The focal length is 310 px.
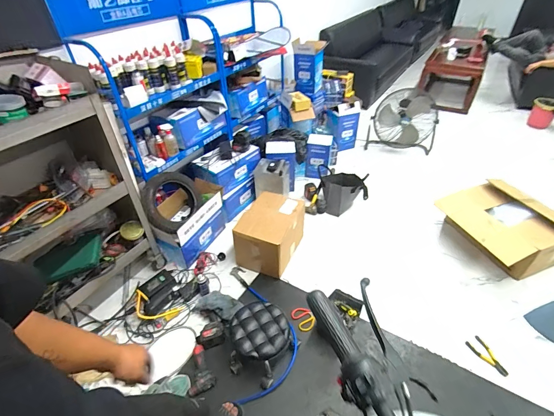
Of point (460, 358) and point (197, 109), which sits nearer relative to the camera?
point (460, 358)

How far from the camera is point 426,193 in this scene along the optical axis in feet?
8.311

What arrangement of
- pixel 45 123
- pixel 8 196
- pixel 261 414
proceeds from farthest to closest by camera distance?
pixel 8 196
pixel 261 414
pixel 45 123

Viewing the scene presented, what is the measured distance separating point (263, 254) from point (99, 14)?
5.375ft

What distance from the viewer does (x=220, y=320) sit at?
164.4 centimetres

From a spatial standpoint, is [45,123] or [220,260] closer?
[45,123]

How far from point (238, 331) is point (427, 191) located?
1.958 metres

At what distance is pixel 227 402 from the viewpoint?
1.324 m

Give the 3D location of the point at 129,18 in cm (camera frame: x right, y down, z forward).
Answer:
(-82.8, -106.0, 171.6)

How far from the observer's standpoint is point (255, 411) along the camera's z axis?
132.5 centimetres

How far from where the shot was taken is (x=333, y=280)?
210.7 cm

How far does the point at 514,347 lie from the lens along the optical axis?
4.882 ft

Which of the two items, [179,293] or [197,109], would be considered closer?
[179,293]

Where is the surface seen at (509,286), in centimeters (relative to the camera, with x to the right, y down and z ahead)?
(134.8, 45.7, 177.4)

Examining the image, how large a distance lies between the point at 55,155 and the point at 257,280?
1.219m

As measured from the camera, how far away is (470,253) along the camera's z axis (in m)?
1.955

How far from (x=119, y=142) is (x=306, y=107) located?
4.837ft

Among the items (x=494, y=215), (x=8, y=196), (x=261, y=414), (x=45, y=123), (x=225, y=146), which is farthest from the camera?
(x=225, y=146)

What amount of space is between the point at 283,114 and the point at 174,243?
151.4 centimetres

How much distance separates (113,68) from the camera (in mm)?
1639

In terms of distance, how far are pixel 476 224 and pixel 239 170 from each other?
1.612 metres

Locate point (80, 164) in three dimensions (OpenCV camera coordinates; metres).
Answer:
(-0.986, -0.219, 1.535)

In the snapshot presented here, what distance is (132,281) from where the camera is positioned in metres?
1.872
